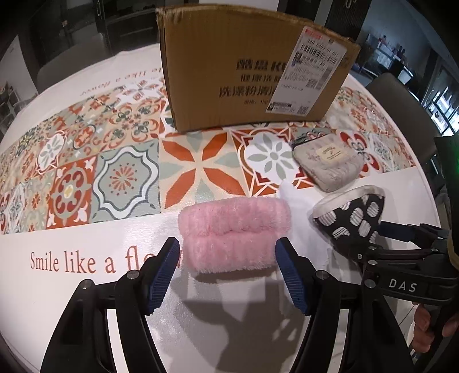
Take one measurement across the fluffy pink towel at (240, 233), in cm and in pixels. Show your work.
True size ≈ 7.3 cm
Opposite edges: (183, 238), (288, 229)
Size in the image = sqrt((288 - 183)^2 + (238 - 229)^2) = 105 px
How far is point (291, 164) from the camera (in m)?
0.20
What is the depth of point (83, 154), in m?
0.18
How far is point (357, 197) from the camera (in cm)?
13.9
